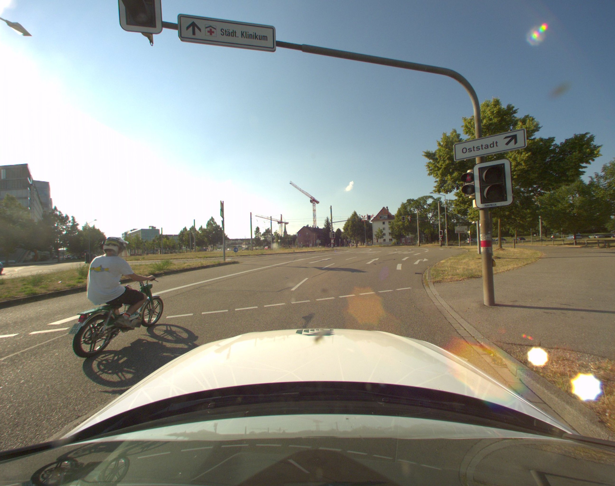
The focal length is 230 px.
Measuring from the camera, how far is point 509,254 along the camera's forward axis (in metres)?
17.4

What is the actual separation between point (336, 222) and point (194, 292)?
40.0 m

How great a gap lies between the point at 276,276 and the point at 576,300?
31.1ft

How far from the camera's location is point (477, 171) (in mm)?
5156

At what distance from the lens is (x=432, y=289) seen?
7.14 metres

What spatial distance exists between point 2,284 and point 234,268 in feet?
30.1

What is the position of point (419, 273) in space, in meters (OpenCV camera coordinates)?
(4.96, 1.46, 10.59)

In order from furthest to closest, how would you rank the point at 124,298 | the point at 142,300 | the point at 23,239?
the point at 23,239 → the point at 142,300 → the point at 124,298

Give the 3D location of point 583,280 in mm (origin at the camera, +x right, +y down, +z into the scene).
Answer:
(8241, 1165, 6991)

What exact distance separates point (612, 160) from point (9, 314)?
3537 centimetres

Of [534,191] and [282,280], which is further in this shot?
[534,191]

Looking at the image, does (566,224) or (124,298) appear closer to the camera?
(124,298)

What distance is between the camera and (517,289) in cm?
634

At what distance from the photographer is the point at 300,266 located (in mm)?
15443

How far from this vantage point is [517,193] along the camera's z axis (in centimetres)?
2126

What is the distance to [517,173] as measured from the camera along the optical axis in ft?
38.3

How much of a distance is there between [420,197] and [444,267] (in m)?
59.4

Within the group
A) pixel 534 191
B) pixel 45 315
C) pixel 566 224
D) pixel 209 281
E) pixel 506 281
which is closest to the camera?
pixel 45 315

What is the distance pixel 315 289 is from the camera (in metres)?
7.55

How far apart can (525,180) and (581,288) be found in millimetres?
11549

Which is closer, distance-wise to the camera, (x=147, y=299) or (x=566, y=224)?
(x=147, y=299)

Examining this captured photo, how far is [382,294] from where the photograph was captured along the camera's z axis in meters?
6.57

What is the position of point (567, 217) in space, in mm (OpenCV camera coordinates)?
(29120, -2686, 26186)
